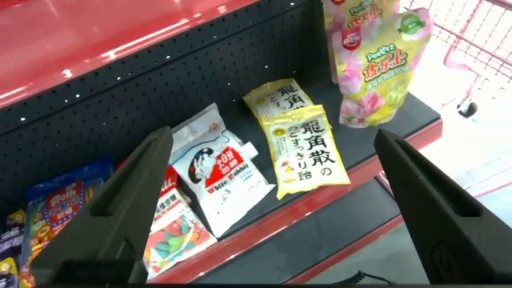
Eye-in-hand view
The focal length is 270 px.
The breadth of the yellow candy bag near (306, 159) is about 4.9 inches.
The yellow candy bag near (306, 159) is at a depth of 19.6 inches.
